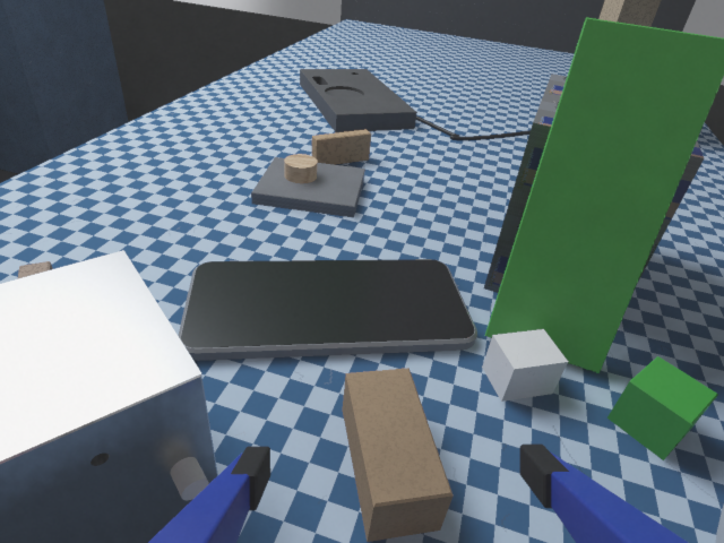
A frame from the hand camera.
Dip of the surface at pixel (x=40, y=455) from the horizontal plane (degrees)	90
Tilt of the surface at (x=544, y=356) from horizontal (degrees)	0
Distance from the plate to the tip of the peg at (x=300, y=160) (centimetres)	1.3
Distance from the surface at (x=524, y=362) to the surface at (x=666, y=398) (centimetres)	5.9
